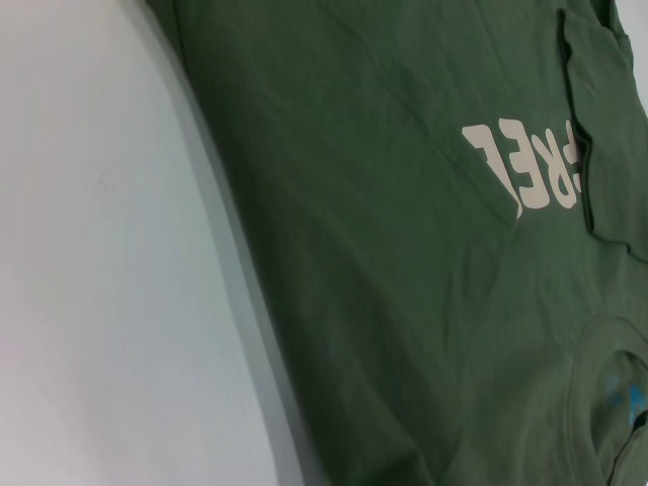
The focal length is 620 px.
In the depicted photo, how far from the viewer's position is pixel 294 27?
9.38 inches

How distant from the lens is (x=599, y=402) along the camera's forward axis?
0.333 meters

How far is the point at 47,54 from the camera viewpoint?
17.0 centimetres

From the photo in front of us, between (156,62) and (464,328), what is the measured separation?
162 mm

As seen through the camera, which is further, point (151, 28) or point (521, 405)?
point (521, 405)

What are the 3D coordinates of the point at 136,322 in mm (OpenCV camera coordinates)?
(-49, 20, 166)

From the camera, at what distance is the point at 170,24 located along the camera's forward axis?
200 millimetres

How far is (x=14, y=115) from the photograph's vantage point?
0.159 metres

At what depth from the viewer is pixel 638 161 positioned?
1.547ft

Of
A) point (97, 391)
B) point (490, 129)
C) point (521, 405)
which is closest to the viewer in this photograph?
point (97, 391)

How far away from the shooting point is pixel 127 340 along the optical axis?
163 mm

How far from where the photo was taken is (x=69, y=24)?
0.177 metres

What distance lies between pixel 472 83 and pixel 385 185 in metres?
0.119

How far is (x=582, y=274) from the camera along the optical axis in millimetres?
366

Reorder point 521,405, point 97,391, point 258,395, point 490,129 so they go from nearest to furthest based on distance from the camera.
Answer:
point 97,391
point 258,395
point 521,405
point 490,129

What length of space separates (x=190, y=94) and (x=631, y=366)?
1.016 ft

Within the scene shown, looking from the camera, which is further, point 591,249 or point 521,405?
point 591,249

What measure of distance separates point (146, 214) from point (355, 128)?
0.103 m

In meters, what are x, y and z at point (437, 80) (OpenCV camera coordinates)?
(0.060, -0.084, 0.309)

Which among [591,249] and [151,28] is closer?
[151,28]

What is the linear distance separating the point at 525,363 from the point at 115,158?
0.207 metres

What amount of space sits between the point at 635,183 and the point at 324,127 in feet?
1.052

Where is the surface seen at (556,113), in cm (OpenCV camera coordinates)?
(15.5, -8.7, 40.5)
